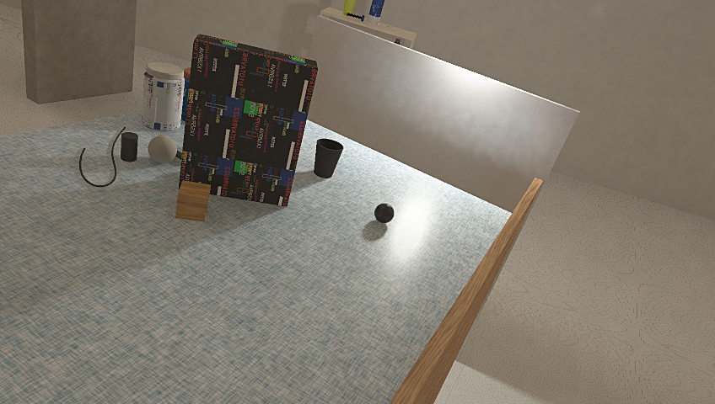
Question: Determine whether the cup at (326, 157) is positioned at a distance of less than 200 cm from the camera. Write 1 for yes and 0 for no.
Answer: 1

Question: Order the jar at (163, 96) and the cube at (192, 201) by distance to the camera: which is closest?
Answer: The cube.

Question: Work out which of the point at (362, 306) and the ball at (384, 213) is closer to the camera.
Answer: The point at (362, 306).

